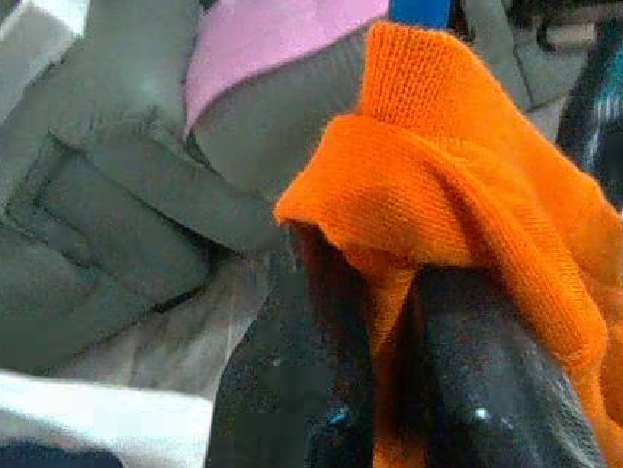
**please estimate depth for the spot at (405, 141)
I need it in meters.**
0.07 m

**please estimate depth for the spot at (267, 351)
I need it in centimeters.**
6 cm

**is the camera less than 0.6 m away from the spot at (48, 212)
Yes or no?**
no

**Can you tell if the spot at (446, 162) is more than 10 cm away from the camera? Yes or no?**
no

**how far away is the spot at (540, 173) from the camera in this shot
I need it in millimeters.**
86 mm

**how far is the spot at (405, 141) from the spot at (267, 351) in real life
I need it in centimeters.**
3 cm

